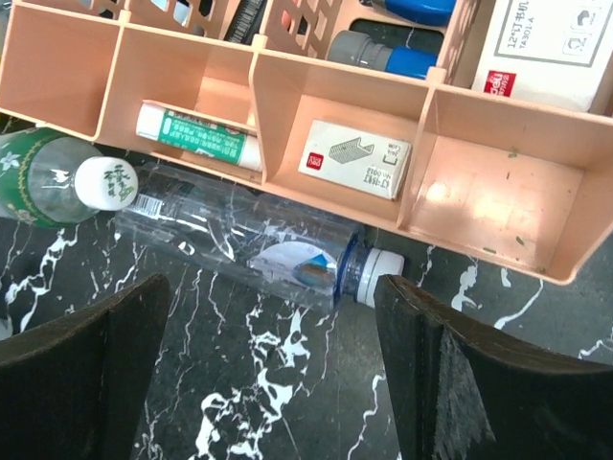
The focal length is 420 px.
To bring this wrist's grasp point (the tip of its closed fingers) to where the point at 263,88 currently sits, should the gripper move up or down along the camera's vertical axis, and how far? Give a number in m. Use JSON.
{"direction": "up", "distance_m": 0.087}

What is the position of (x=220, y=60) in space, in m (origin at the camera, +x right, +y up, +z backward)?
(-0.046, 0.090, -0.221)

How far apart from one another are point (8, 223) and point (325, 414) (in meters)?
0.318

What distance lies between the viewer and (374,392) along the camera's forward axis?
263 millimetres

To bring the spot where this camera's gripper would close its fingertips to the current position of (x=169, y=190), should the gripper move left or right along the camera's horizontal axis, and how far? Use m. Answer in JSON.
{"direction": "left", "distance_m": 0.069}

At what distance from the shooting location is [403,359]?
11.3cm

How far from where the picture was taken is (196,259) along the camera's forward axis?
0.255 meters

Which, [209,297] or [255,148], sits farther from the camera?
[209,297]

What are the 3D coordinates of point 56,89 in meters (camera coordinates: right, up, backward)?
(-0.156, 0.088, -0.253)

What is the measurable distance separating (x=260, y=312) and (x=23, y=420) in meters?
0.224

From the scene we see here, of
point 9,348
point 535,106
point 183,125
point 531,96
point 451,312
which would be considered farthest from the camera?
point 183,125

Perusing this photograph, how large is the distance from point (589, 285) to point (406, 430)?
0.172 meters

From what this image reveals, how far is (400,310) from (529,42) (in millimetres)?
156

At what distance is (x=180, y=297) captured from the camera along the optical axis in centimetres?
30.6

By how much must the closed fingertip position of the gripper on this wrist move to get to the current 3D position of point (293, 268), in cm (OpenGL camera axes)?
(0.6, -0.3, -8.2)

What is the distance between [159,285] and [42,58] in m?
0.198

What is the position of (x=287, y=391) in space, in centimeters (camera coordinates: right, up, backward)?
(-1.3, -11.0, -28.0)

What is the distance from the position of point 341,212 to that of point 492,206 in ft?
0.290

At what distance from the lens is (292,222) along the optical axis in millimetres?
234

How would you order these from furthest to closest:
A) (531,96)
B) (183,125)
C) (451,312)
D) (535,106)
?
(183,125) → (531,96) → (535,106) → (451,312)

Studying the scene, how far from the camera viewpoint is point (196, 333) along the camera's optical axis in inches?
11.89

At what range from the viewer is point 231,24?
0.277 metres

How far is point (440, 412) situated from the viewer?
0.088 metres

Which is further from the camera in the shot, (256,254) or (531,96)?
(256,254)

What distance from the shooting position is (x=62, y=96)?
25.5cm

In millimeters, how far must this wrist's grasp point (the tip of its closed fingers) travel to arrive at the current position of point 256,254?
89

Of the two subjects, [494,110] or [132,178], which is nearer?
[494,110]
